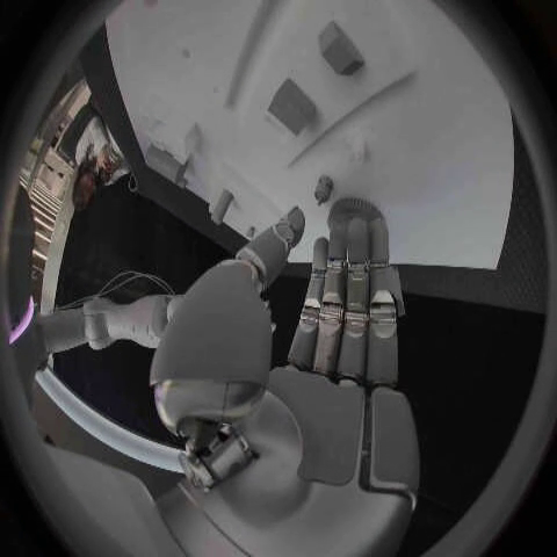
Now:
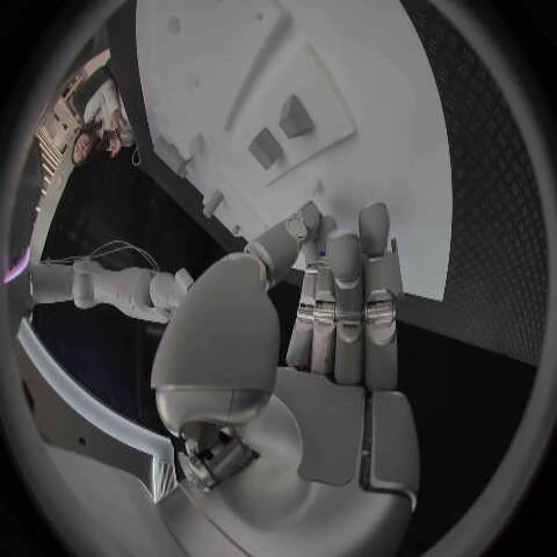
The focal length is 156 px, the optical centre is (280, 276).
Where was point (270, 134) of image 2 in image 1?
[296, 85]
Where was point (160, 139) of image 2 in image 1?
[151, 149]
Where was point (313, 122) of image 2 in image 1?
[362, 56]
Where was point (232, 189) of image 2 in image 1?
[243, 184]
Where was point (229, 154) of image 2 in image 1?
[235, 139]
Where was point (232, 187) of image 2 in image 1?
[243, 181]
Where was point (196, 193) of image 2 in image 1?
[200, 201]
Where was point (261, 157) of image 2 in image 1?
[289, 118]
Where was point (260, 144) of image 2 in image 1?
[286, 101]
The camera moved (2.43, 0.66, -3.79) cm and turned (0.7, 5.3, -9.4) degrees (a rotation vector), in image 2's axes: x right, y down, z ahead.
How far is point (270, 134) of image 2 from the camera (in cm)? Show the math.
Same point in image 1: (296, 85)
Lens distortion: too large to triangulate
Estimated depth ≈ 10.3 cm
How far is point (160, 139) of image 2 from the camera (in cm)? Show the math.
Same point in image 1: (151, 149)
Lens distortion: too large to triangulate
Estimated depth ≈ 16.7 cm
